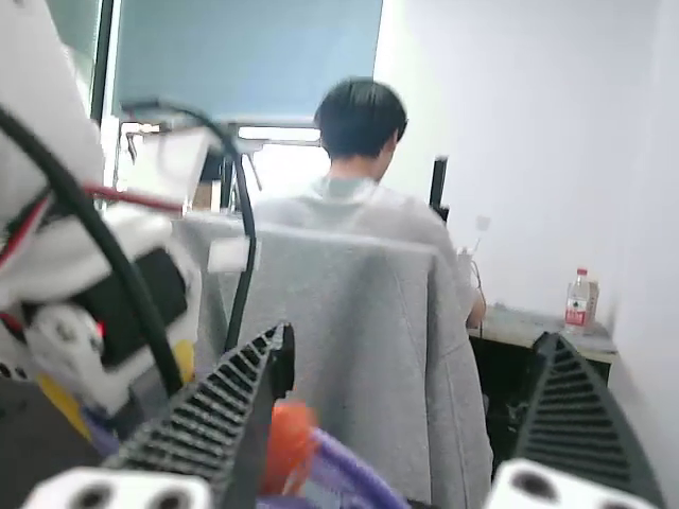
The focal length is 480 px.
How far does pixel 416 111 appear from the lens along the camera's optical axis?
6.727 feet

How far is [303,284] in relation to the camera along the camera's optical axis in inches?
23.14

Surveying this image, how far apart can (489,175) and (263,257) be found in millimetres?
1519

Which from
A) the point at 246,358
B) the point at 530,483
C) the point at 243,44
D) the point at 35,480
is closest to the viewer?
the point at 530,483

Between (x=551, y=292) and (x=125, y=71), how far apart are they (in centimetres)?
248.1

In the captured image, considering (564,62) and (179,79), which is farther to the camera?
(179,79)

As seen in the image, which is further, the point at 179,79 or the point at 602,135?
the point at 179,79

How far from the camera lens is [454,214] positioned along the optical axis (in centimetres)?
197.6

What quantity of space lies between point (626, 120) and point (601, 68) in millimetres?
214

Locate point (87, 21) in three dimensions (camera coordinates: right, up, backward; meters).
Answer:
(-1.310, 1.207, -2.564)

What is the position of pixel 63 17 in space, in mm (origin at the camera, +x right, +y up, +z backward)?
(-1473, 1258, -2618)

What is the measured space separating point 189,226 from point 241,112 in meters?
1.923

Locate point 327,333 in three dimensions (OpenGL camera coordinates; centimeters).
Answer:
(-0.8, -10.2, -57.5)

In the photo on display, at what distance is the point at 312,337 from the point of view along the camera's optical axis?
0.578 meters

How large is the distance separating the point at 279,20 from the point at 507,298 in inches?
65.58

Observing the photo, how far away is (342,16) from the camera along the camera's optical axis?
7.226ft

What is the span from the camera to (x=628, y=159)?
1708mm

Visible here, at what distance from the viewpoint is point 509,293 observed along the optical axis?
6.186ft

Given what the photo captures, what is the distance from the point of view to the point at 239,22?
2.424 meters

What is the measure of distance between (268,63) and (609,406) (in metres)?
2.479

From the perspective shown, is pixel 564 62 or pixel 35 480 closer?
pixel 35 480

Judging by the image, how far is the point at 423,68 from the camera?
2039 millimetres

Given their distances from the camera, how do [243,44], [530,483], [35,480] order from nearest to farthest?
[530,483] < [35,480] < [243,44]
